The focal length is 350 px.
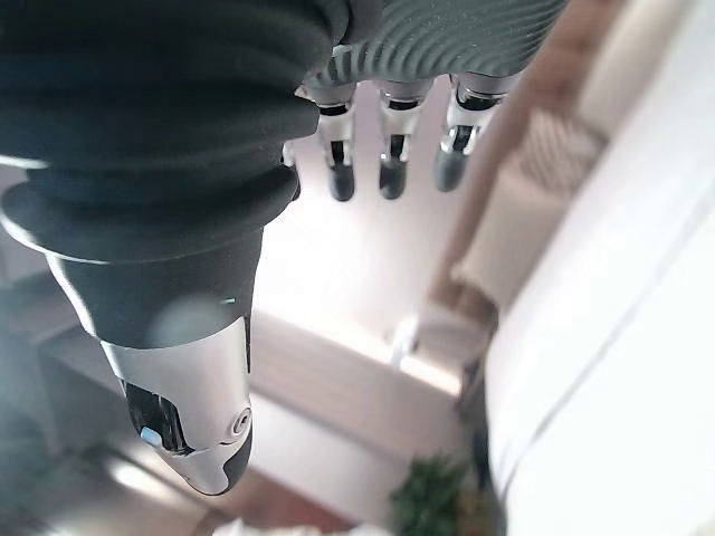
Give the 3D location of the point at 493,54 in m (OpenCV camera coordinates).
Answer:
(0.036, -0.055, 0.084)

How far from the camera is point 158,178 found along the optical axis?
0.057 metres

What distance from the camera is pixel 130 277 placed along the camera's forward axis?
0.282 ft

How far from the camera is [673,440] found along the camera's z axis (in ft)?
1.725

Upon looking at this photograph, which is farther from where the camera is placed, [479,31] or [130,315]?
[130,315]

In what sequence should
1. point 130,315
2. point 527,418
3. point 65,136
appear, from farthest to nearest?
point 527,418 > point 130,315 > point 65,136

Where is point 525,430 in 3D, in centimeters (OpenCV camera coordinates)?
(51.3, 41.4, 99.3)

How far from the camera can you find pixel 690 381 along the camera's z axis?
0.534 meters

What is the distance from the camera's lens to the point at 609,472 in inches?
24.74

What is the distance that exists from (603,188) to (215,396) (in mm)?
1283

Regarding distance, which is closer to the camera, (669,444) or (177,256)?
(177,256)

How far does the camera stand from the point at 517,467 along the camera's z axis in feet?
3.149

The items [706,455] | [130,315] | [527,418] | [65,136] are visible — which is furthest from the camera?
[527,418]

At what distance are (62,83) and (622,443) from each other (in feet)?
2.771

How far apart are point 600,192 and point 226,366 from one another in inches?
50.87

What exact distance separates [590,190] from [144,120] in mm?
1406

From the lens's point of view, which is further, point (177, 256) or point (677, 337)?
point (677, 337)

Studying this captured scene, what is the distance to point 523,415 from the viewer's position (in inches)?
40.48

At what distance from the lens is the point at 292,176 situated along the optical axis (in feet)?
0.242

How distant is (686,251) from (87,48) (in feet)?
2.919

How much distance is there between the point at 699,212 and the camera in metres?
0.640

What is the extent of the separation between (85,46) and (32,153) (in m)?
0.018

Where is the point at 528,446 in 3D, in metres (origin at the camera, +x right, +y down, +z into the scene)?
(0.497, 0.435, 0.944)
